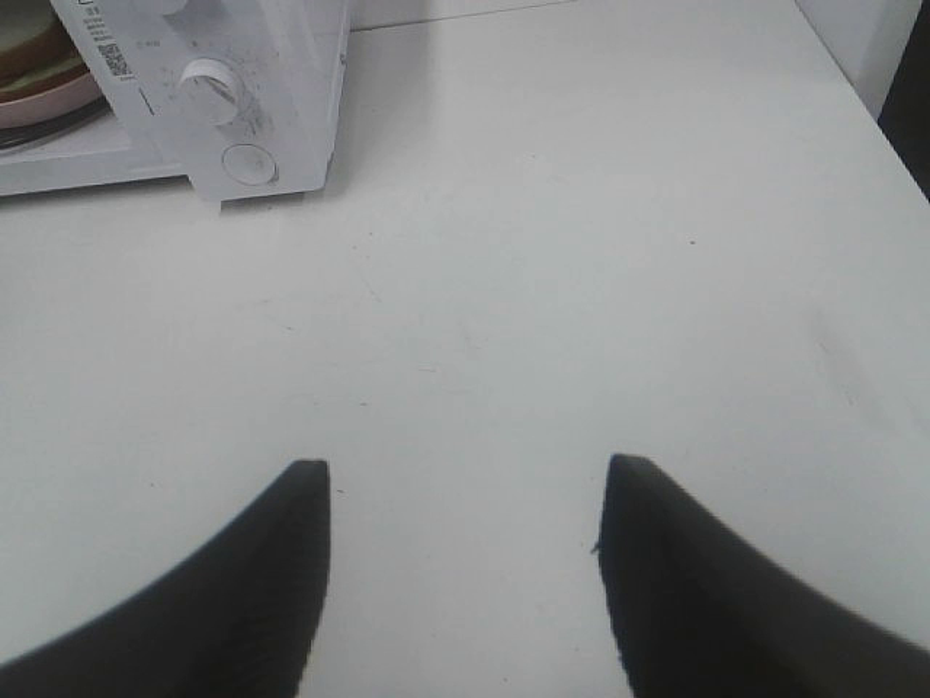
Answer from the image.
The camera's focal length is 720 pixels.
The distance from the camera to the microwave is 17.5 inches.
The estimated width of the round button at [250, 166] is 1.4 inches.
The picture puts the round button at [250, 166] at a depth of 20.0 inches.
